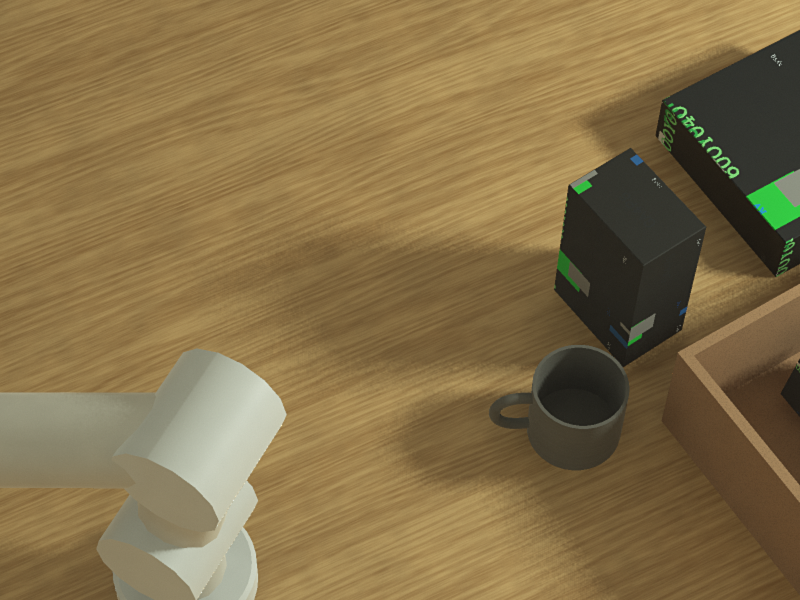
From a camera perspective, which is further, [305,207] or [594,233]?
[305,207]

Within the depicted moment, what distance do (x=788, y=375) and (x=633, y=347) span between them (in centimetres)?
14.6

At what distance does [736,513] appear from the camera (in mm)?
1887

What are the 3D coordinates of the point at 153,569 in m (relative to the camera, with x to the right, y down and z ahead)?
(-0.196, 0.214, 1.713)

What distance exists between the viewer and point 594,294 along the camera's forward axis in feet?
6.361

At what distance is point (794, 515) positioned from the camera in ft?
5.850

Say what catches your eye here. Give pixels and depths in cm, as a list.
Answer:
- mug (572,407): 194.0 cm

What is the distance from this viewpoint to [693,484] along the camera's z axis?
75.00 inches

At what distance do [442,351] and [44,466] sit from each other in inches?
19.58

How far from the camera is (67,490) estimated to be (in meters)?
1.893

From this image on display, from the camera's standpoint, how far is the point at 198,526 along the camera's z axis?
1.595m

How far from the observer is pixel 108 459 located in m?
1.577

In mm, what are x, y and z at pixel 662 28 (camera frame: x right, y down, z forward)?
(266, -275, 2182)

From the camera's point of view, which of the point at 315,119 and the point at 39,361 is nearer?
the point at 39,361

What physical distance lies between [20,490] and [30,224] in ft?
0.929

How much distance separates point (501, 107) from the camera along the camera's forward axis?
83.68 inches

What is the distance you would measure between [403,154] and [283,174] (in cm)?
11.8

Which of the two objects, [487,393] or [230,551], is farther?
[487,393]
